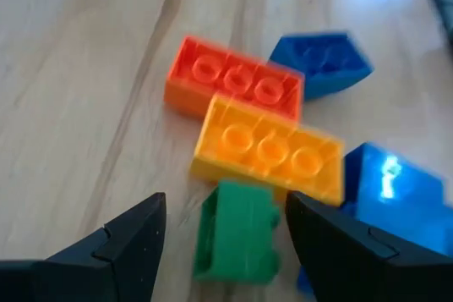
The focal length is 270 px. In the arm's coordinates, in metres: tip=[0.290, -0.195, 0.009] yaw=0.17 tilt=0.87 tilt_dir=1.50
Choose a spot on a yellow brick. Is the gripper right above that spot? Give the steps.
Yellow brick: pixel (269, 156)
Where the gripper would land: (225, 200)
Offset right in the picture: about 0.017 m
Offset up in the picture: about 0.018 m
Picture right, in the arm's axes = (cos(yaw), sin(yaw)) = (cos(0.17), sin(0.17)) = (0.986, 0.169)
Picture up, in the arm's axes = (-sin(yaw), cos(yaw)) = (-0.169, 0.986)
Move = offset right * picture right + offset up * picture up = 0.017 * (0.986, 0.169) + 0.018 * (-0.169, 0.986) = (0.014, 0.021) m
Target = tip + move = (0.290, -0.195) + (0.014, 0.021) = (0.304, -0.174) m
Length of the move = sqrt(0.014^2 + 0.021^2) = 0.025 m
Lined up (within 0.02 m)? 0.025 >= 0.02, so no
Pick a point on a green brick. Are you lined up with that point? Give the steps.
Green brick: pixel (236, 232)
Where the gripper would land: (225, 200)
Offset right in the picture: about -0.003 m
Offset up in the picture: about -0.016 m
Picture right, in the arm's axes = (cos(yaw), sin(yaw)) = (cos(0.17), sin(0.17)) = (0.986, 0.169)
Picture up, in the arm's axes = (-sin(yaw), cos(yaw)) = (-0.169, 0.986)
Move = offset right * picture right + offset up * picture up = -0.003 * (0.986, 0.169) + (-0.016) * (-0.169, 0.986) = (0.000, -0.016) m
Target = tip + move = (0.290, -0.195) + (0.000, -0.016) = (0.290, -0.211) m
Length of the move = sqrt(0.000^2 + (-0.016)^2) = 0.016 m
Lined up (within 0.02 m)? 0.016 < 0.02, so yes
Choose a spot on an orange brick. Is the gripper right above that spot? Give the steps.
Orange brick: pixel (233, 79)
Where the gripper would land: (225, 200)
Offset right in the picture: about 0.005 m
Offset up in the picture: about 0.059 m
Picture right, in the arm's axes = (cos(yaw), sin(yaw)) = (cos(0.17), sin(0.17)) = (0.986, 0.169)
Picture up, in the arm's axes = (-sin(yaw), cos(yaw)) = (-0.169, 0.986)
Move = offset right * picture right + offset up * picture up = 0.005 * (0.986, 0.169) + 0.059 * (-0.169, 0.986) = (-0.005, 0.059) m
Target = tip + move = (0.290, -0.195) + (-0.005, 0.059) = (0.285, -0.136) m
Length of the move = sqrt((-0.005)^2 + 0.059^2) = 0.059 m
Lined up (within 0.02 m)? 0.059 >= 0.02, so no
